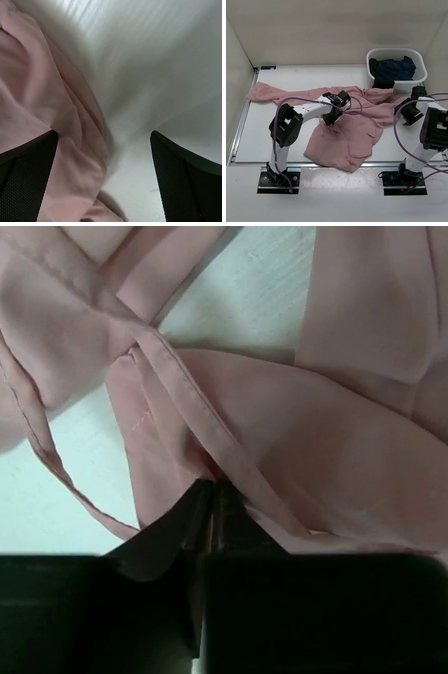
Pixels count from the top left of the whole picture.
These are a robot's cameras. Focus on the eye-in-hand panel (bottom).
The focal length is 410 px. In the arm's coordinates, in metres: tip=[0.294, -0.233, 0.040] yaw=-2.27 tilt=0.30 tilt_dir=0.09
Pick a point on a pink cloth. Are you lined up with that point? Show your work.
Pink cloth: pixel (373, 428)
Spot straight below the gripper: (218, 476)
Offset right in the image ≈ 0.052 m
Offset up in the image ≈ 0.022 m
Image right, in the arm's axes = (cos(yaw), sin(yaw)) = (cos(-2.27), sin(-2.27)) = (-0.644, -0.765)
Image up, in the arm's axes = (-sin(yaw), cos(yaw)) = (0.765, -0.644)
Move = offset right × image right + offset up × image up = 0.052 × (-0.644, -0.765) + 0.022 × (0.765, -0.644) = (-0.017, -0.054) m
Target = tip + move = (0.294, -0.233) + (-0.017, -0.054) = (0.277, -0.287) m
Distance to move = √((-0.017)² + (-0.054)²) = 0.057 m
Lined up (within 0.02 m)? 0.057 ≥ 0.02, so no
